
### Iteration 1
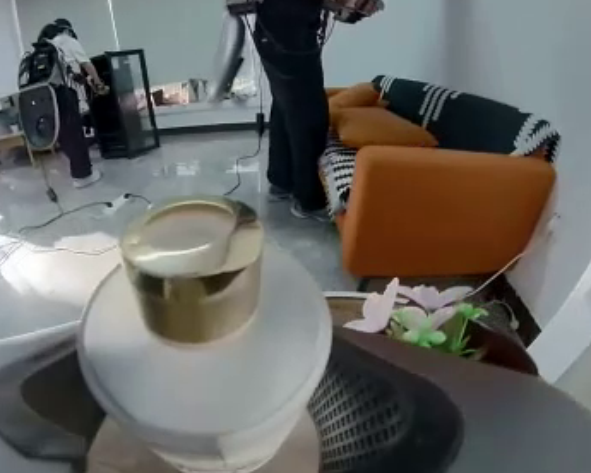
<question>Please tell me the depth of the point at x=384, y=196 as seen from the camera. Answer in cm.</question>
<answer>68</answer>
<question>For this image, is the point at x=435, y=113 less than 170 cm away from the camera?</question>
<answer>Yes</answer>
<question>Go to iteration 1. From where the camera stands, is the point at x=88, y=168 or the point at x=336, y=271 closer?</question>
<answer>point at x=336, y=271</answer>
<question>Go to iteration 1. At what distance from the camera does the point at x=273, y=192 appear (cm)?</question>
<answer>160</answer>

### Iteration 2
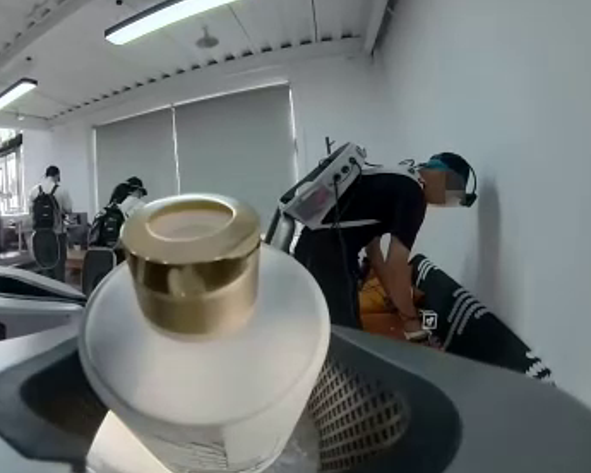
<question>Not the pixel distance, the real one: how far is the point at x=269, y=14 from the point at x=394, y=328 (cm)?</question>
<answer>272</answer>
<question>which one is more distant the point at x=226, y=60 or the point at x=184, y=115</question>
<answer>point at x=184, y=115</answer>
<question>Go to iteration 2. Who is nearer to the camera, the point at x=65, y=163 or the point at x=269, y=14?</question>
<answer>point at x=269, y=14</answer>
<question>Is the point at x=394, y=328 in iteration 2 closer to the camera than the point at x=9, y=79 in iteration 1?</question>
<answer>Yes</answer>
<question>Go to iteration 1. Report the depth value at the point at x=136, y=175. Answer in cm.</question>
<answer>178</answer>
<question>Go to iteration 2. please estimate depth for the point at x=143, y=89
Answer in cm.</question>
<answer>291</answer>
